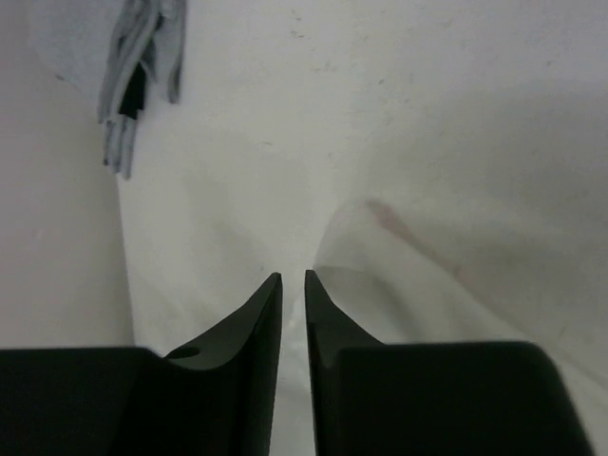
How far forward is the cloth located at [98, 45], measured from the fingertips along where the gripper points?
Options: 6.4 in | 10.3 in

10.3 in

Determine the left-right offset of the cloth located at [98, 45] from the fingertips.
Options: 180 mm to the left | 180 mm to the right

180 mm to the left

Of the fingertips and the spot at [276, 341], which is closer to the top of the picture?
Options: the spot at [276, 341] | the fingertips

the fingertips

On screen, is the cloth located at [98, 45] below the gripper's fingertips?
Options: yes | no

no

